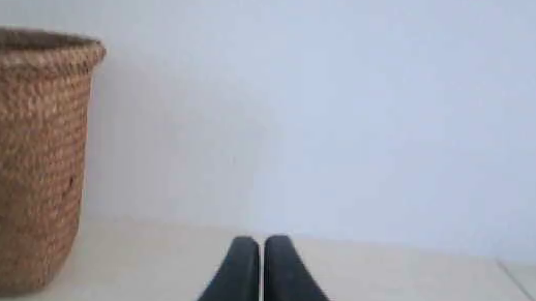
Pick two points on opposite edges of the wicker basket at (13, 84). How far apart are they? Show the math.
Real size ≈ 30.7 cm
Edge pixels: (21, 30), (21, 293)
Apparent size = 293 - 30 = 263 px
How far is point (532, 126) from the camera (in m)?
0.66
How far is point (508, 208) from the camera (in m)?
0.70
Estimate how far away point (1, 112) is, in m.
0.45
